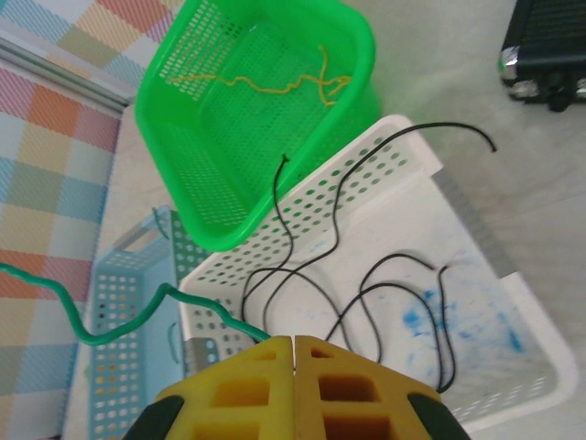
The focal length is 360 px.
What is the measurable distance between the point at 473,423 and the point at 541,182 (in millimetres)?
185

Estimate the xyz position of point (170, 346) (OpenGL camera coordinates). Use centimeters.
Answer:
(-16.8, -17.8, -51.1)

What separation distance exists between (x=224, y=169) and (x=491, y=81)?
13.28 inches

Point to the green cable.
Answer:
(164, 291)

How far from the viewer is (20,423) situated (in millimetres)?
671

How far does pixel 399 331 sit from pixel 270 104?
0.33 meters

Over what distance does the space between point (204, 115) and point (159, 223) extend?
213 millimetres

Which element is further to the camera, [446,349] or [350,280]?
[350,280]

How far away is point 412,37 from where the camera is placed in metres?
0.38

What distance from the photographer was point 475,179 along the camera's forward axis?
0.30 m

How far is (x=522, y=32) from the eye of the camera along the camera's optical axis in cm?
24.5

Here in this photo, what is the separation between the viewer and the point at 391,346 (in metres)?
0.32

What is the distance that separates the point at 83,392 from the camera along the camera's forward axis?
25.78 inches

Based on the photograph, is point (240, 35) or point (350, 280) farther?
point (240, 35)

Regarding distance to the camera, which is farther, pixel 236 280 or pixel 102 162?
pixel 102 162

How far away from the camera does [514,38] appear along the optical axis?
0.813 ft

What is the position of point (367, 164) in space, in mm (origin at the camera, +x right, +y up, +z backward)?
(69, 50, -315)

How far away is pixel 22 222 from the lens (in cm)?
70.3
